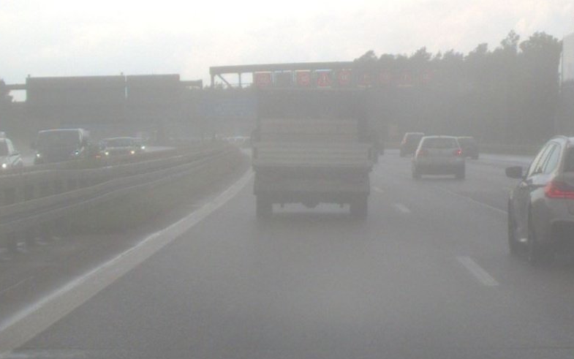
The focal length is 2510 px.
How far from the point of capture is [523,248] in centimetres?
2621

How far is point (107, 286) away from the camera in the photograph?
24.5 meters

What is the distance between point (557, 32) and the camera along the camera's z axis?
48252 millimetres

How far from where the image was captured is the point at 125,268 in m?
27.1

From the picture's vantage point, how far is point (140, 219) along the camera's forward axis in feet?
127

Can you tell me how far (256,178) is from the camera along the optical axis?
41871mm

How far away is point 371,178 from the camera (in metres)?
41.7

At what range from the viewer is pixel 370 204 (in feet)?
138

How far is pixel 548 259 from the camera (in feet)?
85.3
